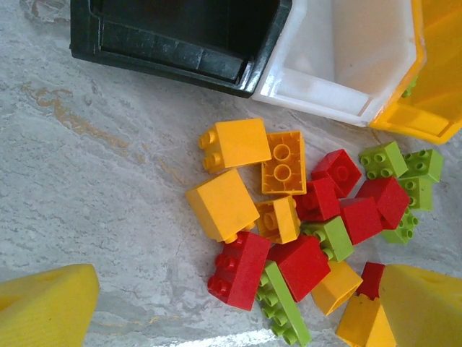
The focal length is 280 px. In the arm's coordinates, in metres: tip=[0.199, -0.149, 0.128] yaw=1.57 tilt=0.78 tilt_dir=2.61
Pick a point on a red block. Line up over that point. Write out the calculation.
Red block: pixel (238, 269)
Going straight down, the gripper lands at: (163, 255)
Gap right in the picture ≈ 0.042 m
Gap up in the picture ≈ -0.008 m
Picture right, in the arm's axes = (cos(yaw), sin(yaw)) = (cos(1.57), sin(1.57)) = (0.001, 1.000)
Picture up, in the arm's axes = (-sin(yaw), cos(yaw)) = (-1.000, 0.001)
Move = gap right × picture right + gap up × picture up = 0.042 × (0.001, 1.000) + (-0.008) × (-1.000, 0.001) = (0.008, 0.042) m
New position = tip + move = (0.199, -0.149) + (0.008, 0.042) = (0.207, -0.107) m
Length of the move = √(0.008² + 0.042²) = 0.043 m
Already lined up (within 0.02 m)? 0.043 ≥ 0.02, so no
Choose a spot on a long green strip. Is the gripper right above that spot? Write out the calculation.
Long green strip: pixel (283, 303)
Going straight down, the gripper lands at: (163, 255)
Gap right in the picture ≈ 0.077 m
Gap up in the picture ≈ -0.033 m
Picture right, in the arm's axes = (cos(yaw), sin(yaw)) = (cos(1.57), sin(1.57)) = (0.001, 1.000)
Picture up, in the arm's axes = (-sin(yaw), cos(yaw)) = (-1.000, 0.001)
Move = gap right × picture right + gap up × picture up = 0.077 × (0.001, 1.000) + (-0.033) × (-1.000, 0.001) = (0.033, 0.077) m
New position = tip + move = (0.199, -0.149) + (0.033, 0.077) = (0.232, -0.072) m
Length of the move = √(0.033² + 0.077²) = 0.084 m
Lined up (within 0.02 m)? 0.084 ≥ 0.02, so no
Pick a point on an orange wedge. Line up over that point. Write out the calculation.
Orange wedge: pixel (364, 322)
Going straight down, the gripper lands at: (163, 255)
Gap right in the picture ≈ 0.165 m
Gap up in the picture ≈ -0.058 m
Picture right, in the arm's axes = (cos(yaw), sin(yaw)) = (cos(1.57), sin(1.57)) = (0.001, 1.000)
Picture up, in the arm's axes = (-sin(yaw), cos(yaw)) = (-1.000, 0.001)
Move = gap right × picture right + gap up × picture up = 0.165 × (0.001, 1.000) + (-0.058) × (-1.000, 0.001) = (0.058, 0.165) m
New position = tip + move = (0.199, -0.149) + (0.058, 0.165) = (0.257, 0.016) m
Length of the move = √(0.058² + 0.165²) = 0.175 m
Already lined up (within 0.02 m)? 0.175 ≥ 0.02, so no
